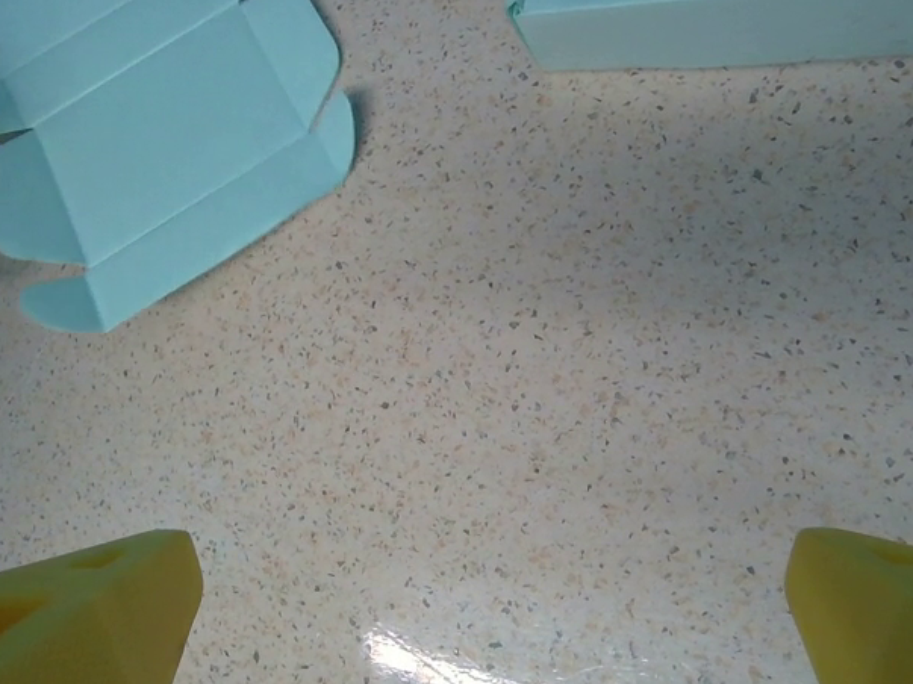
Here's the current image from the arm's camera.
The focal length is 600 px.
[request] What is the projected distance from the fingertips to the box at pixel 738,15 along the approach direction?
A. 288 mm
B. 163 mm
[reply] B. 163 mm
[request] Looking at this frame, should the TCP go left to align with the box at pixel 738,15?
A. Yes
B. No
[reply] B. No
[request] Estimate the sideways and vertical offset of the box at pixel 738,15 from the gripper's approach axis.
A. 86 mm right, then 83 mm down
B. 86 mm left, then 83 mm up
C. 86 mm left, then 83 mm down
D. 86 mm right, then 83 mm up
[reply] D. 86 mm right, then 83 mm up
